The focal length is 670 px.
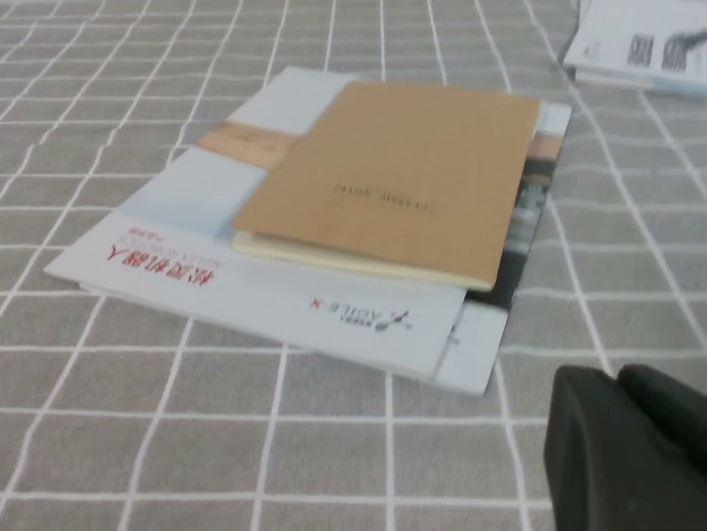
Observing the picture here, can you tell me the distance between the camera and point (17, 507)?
25.3 cm

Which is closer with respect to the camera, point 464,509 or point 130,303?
point 464,509

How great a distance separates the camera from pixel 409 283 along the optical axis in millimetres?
334

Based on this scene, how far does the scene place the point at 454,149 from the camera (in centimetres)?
41.6

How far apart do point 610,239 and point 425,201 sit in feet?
0.339

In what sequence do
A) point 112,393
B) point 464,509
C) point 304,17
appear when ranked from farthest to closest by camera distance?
point 304,17 → point 112,393 → point 464,509

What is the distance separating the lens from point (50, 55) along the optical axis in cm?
59.8

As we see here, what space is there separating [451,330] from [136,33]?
1.565 ft

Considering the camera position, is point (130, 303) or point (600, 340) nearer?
point (600, 340)

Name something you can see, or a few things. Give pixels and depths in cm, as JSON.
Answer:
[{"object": "brown notebook", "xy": [398, 178], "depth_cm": 39.2}]

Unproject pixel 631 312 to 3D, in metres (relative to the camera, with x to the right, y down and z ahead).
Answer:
(0.137, 0.018, 0.326)

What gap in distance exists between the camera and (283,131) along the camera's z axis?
463 mm

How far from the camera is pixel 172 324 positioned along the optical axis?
1.074ft

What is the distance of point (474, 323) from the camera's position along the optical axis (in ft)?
1.044

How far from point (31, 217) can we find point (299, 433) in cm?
23.1

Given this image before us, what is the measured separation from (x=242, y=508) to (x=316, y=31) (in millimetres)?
489

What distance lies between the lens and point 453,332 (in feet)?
1.028

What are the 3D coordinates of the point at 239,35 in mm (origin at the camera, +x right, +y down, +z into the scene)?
(-99, -220, 622)
